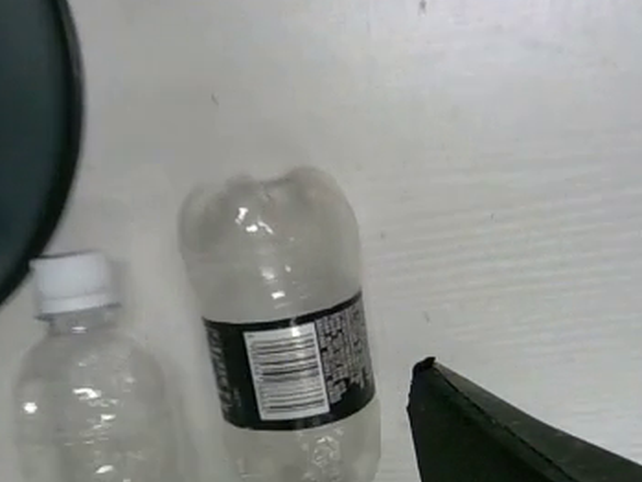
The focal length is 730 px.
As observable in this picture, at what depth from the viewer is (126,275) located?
0.311 meters

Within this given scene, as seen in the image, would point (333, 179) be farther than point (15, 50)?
Yes

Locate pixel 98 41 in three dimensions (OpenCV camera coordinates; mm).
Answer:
(-95, -85, 306)

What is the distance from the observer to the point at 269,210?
26.4 cm

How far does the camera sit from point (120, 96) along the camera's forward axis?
12.08 inches

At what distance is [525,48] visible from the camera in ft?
0.975

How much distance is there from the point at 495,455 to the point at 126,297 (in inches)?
9.24

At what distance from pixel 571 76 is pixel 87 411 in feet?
0.801

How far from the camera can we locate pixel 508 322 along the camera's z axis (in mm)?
302

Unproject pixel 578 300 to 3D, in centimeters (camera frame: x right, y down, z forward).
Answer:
(10.0, 2.4, 30.0)

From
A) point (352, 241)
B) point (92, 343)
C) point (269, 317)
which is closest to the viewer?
point (269, 317)

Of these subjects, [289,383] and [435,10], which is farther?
[435,10]

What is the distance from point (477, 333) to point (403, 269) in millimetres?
39

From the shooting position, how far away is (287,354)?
25.2 cm

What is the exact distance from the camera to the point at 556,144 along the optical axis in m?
0.298

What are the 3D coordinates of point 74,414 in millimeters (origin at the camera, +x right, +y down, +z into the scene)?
(-111, 79, 315)

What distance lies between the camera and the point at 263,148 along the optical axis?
30.5 centimetres

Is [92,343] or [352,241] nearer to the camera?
[352,241]

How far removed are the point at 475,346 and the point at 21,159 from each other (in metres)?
0.193

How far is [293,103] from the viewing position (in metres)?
0.303

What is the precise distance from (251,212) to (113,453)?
5.36 inches

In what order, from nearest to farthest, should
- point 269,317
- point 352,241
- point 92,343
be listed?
point 269,317 → point 352,241 → point 92,343

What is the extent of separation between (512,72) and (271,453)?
173 millimetres
